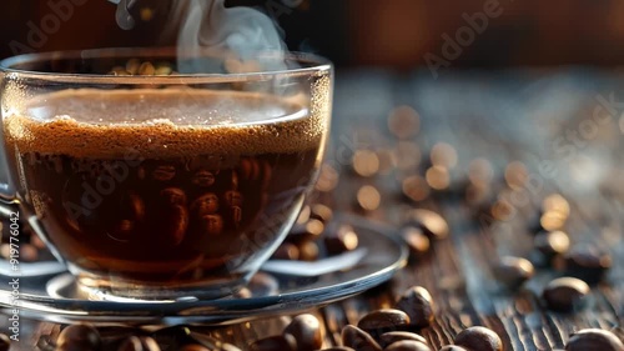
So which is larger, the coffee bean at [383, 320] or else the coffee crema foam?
coffee crema foam
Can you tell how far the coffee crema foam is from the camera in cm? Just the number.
30.4
